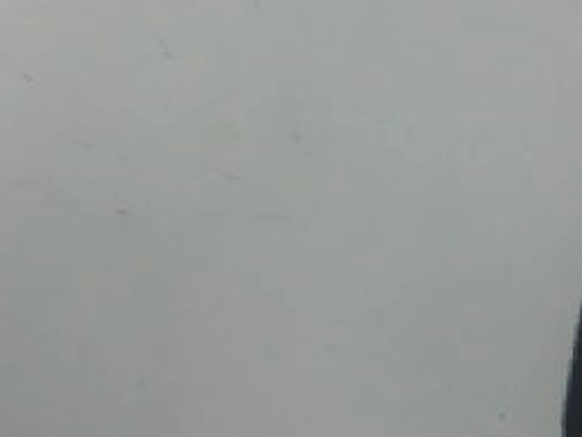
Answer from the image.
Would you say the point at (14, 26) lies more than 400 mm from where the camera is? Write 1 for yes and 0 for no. 1
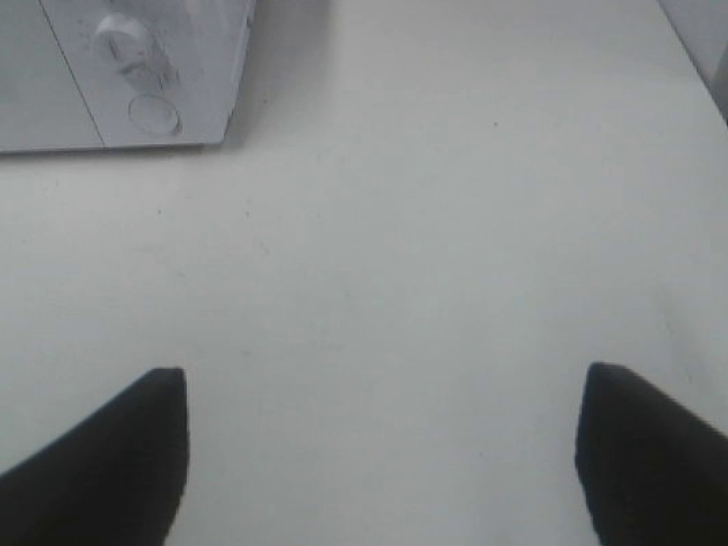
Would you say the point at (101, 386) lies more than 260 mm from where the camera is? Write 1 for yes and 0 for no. 1
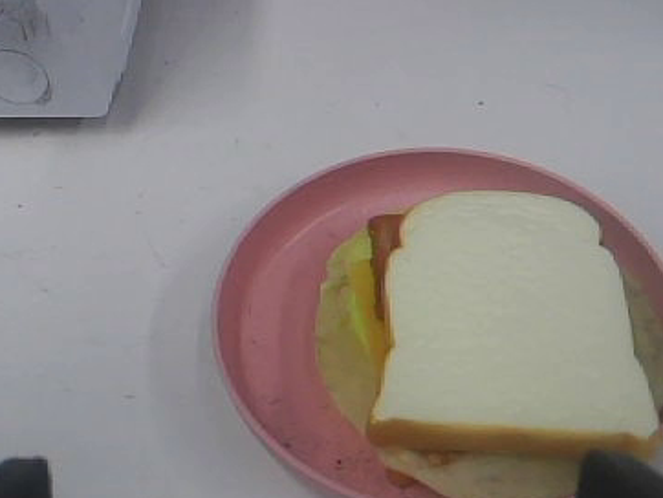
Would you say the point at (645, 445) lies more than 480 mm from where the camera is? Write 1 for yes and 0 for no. 0
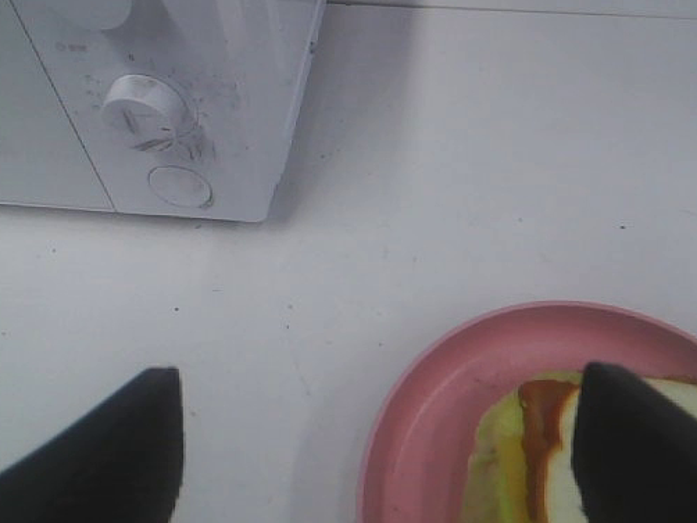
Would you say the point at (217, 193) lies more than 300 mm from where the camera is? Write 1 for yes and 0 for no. 1
